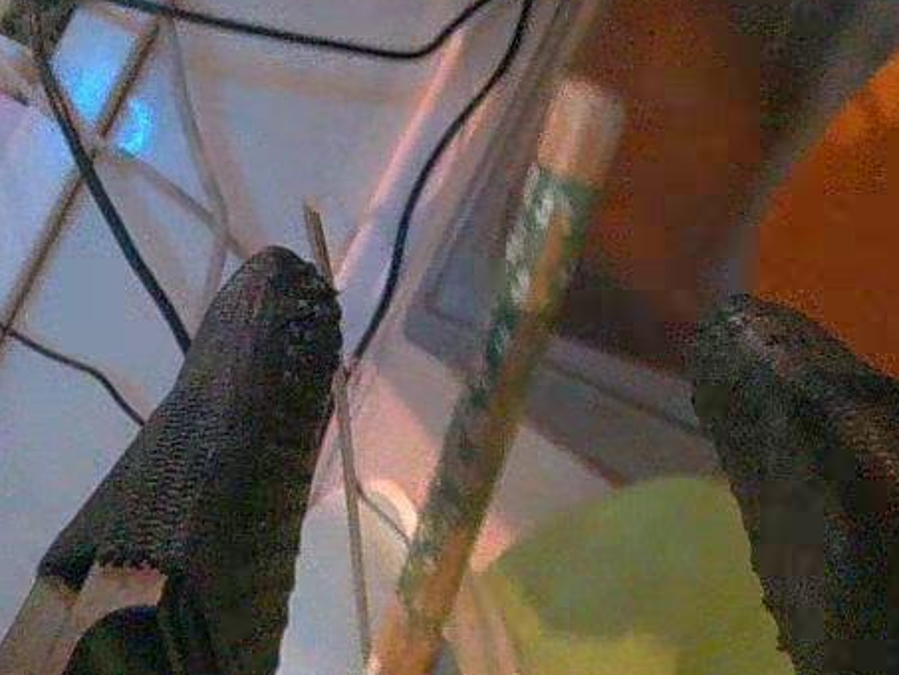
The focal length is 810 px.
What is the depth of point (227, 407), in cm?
7.2
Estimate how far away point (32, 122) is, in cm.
43.7
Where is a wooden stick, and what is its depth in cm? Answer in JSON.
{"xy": [518, 348], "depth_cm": 13.3}
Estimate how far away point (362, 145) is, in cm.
52.2
